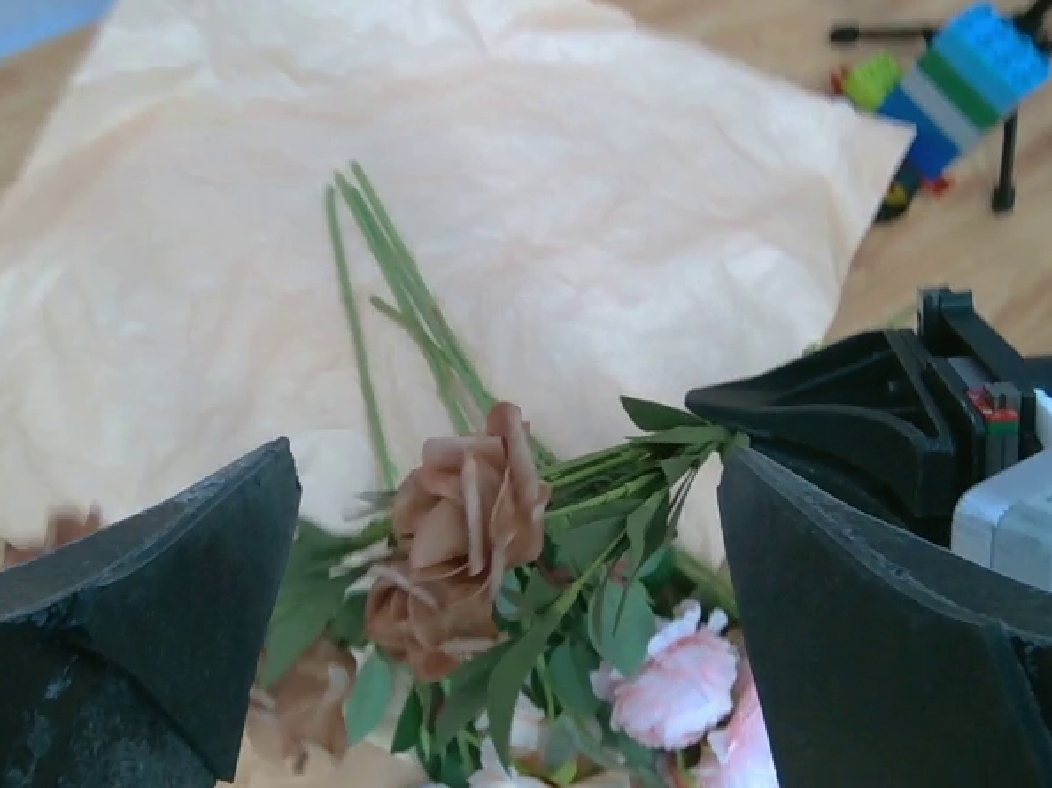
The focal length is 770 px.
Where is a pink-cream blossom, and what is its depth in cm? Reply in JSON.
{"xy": [670, 703], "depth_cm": 35.8}
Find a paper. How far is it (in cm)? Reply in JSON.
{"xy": [634, 193], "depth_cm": 54.8}
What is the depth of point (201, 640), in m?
0.102
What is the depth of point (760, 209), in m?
0.543
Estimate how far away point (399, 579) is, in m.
0.220
